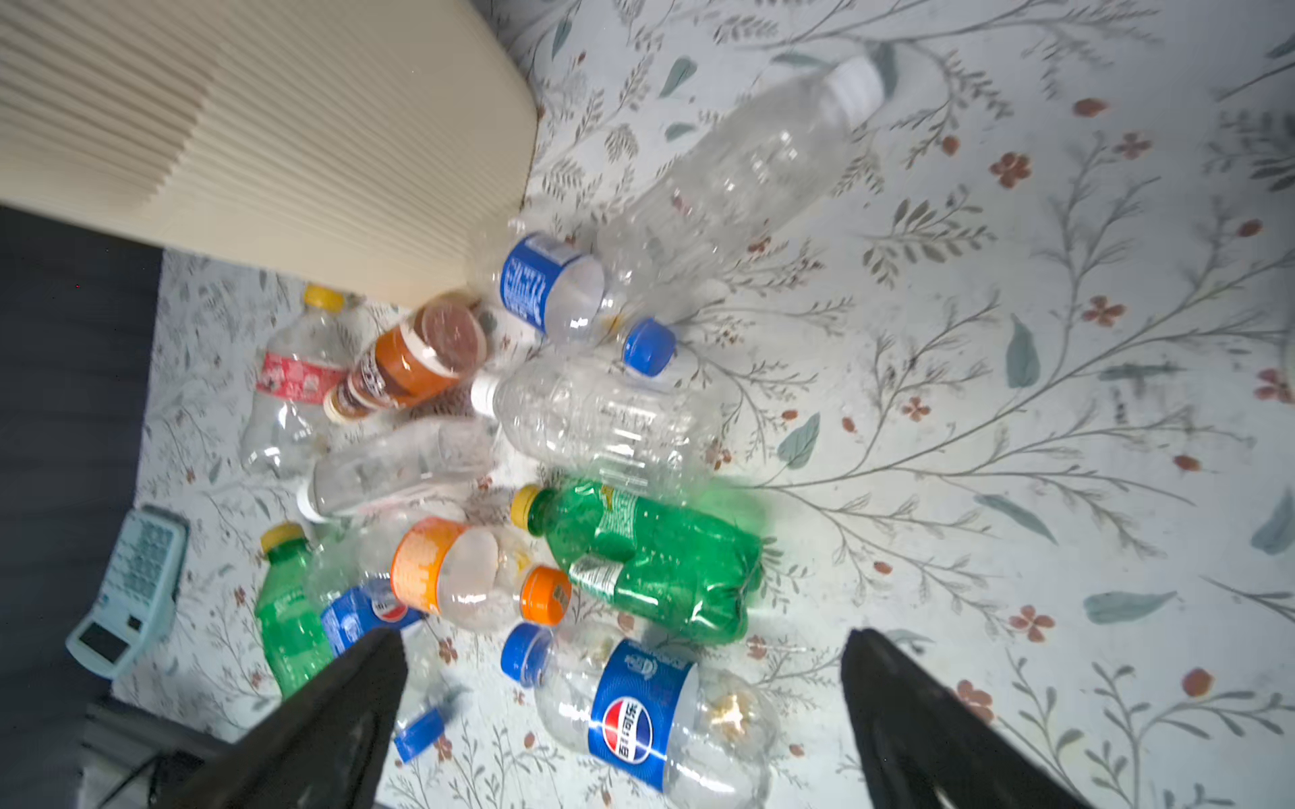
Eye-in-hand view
Question: After a quarter turn clockwise, is the green bottle at pixel (x=663, y=560) below or above the orange-labelled bottle at pixel (x=429, y=352)?
Answer: Below

Question: Ranking the objects by how close they appear to the image's bottom edge, closest first, does the orange-labelled bottle at pixel (x=429, y=352) rank above the green bottle at pixel (x=663, y=560)?
Answer: No

Question: After a vertical flip of this frame, where would the orange-labelled bottle at pixel (x=429, y=352) appear: left or right?
Answer: Left

